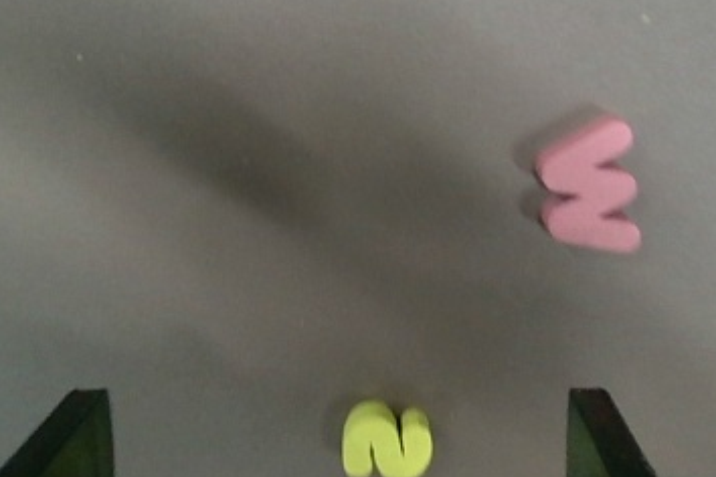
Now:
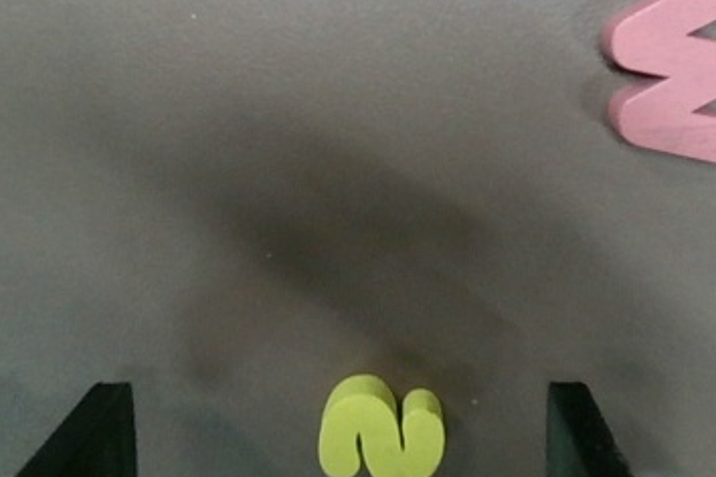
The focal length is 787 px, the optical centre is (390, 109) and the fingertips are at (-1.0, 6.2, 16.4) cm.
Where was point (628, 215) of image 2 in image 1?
[557, 285]
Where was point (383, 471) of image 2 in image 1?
[389, 471]
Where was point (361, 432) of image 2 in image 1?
[372, 442]
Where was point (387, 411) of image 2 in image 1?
[390, 426]
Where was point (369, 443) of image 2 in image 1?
[378, 450]
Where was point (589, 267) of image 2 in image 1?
[531, 322]
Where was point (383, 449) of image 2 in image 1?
[389, 455]
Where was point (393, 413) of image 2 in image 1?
[394, 427]
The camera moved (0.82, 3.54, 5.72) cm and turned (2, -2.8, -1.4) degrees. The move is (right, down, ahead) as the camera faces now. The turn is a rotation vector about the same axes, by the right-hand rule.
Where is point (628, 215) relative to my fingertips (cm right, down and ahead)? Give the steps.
Match in image 1: (557, 285)
Lens distortion: small
With the camera's turn undone = (557, 285) rotated by (-2, 2.8, 1.4) degrees = (594, 321)
Disparity in y = 321 − 215 = 106 px
Pixels from centre = 321 − 109 = 212 px
Depth = (focal length × move down − pixels from centre × move ahead) / disparity = (787 × 3.54 − 212 × 5.72) / 106 = (2785.98 − 1212.64) / 106 = 1573.34 / 106 = 14.8 cm
Right of the camera = (x − centre x) × depth / focal length = (628 − 390) × 14.8 / 787 = 4.5 cm
Down from the camera = (y − centre y) × depth / focal length = (215 − 109) × 14.8 / 787 = 2.0 cm
From the fingertips = (right, down, depth) − fingertips = (4.5, 2.0, 14.8) − (-1.0, 6.2, 16.4) = (5.5, -4.2, -1.6) cm
Between the fingers? no
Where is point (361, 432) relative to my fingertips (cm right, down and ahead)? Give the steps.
Match in image 1: (372, 442)
Lens distortion: small
With the camera's turn undone = (372, 442) rotated by (-2, 2.8, 1.4) degrees = (402, 475)
Disparity in y = 475 − 432 = 43 px
Pixels from centre = 475 − 109 = 366 px
Depth = (focal length × move down − pixels from centre × move ahead) / disparity = (787 × 3.54 − 366 × 5.72) / 43 = (2785.98 − 2093.52) / 43 = 692.46 / 43 = 16.1 cm
Right of the camera = (x − centre x) × depth / focal length = (361 − 390) × 16.1 / 787 = -0.6 cm
Down from the camera = (y − centre y) × depth / focal length = (432 − 109) × 16.1 / 787 = 6.6 cm
From the fingertips = (right, down, depth) − fingertips = (-0.6, 6.6, 16.1) − (-1.0, 6.2, 16.4) = (0.4, 0.4, -0.3) cm
Between the fingers? yes
